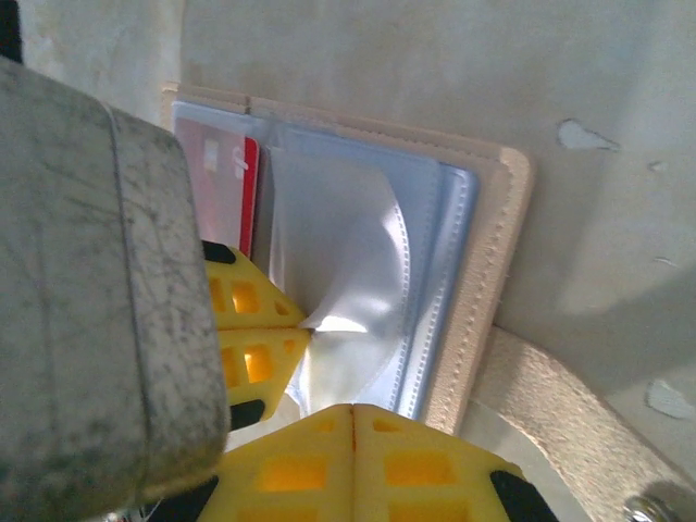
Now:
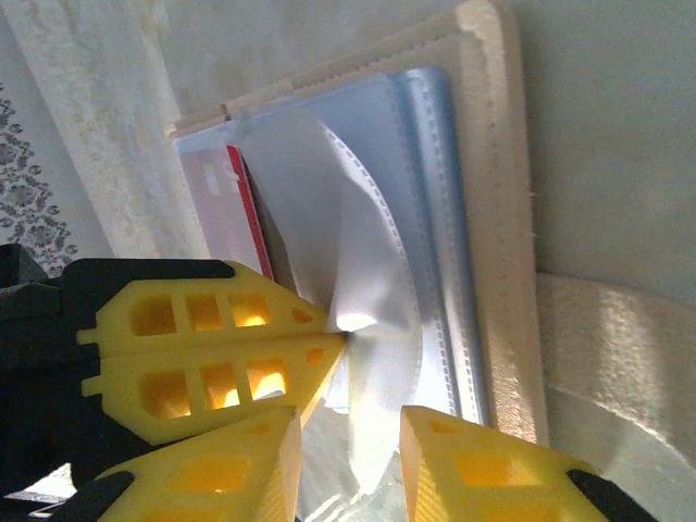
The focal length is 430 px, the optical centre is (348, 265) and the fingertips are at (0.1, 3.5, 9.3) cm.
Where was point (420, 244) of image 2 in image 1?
[415, 279]
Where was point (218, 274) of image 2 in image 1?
[222, 259]
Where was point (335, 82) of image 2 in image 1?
[380, 138]
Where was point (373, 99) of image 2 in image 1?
[419, 172]
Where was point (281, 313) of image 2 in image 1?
[266, 304]
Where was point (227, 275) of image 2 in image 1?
[229, 261]
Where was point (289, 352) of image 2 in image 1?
[272, 341]
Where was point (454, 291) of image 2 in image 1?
[428, 321]
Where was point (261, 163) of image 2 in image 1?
[285, 170]
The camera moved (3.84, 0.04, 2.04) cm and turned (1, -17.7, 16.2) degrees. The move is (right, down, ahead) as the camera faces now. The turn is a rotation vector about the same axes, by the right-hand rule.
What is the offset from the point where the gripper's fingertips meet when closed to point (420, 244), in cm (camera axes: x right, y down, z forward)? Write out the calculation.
Same point in image 1: (415, 279)
Lens distortion: small
With the camera's turn undone = (415, 279) rotated by (-1, 17.7, -16.2) degrees = (564, 247)
Disparity in x = 564 - 420 = 144 px
Pixels from centre = 564 - 348 = 216 px
Depth = (focal length · move right - pixels from centre · move ahead) / disparity = (430 · 3.84 - 216 · 2.04) / 144 = (1651.2 - 440.64) / 144 = 1210.56 / 144 = 8.4 cm
Right of the camera = (x - centre x) · depth / focal length = (420 - 348) · 8.4 / 430 = 1.4 cm
Down from the camera = (y - centre y) · depth / focal length = (244 - 265) · 8.4 / 430 = -0.4 cm
Offset = (right, down, depth) - fingertips = (1.4, -0.4, 8.4) - (0.1, 3.5, 9.3) = (1.3, -3.9, -0.9) cm
Between the fingers? no
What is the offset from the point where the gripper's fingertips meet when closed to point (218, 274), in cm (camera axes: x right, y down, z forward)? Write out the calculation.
Same point in image 1: (222, 259)
Lens distortion: small
With the camera's turn undone = (222, 259) rotated by (-1, 17.7, -16.2) degrees = (361, 282)
Disparity in x = 361 - 218 = 143 px
Pixels from centre = 361 - 348 = 13 px
Depth = (focal length · move right - pixels from centre · move ahead) / disparity = (430 · 3.84 - 13 · 2.04) / 143 = (1651.2 - 26.52) / 143 = 1624.68 / 143 = 11.4 cm
Right of the camera = (x - centre x) · depth / focal length = (218 - 348) · 11.4 / 430 = -3.4 cm
Down from the camera = (y - centre y) · depth / focal length = (274 - 265) · 11.4 / 430 = 0.2 cm
Offset = (right, down, depth) - fingertips = (-3.4, 0.2, 11.4) - (0.1, 3.5, 9.3) = (-3.5, -3.3, 2.1) cm
Between the fingers? no
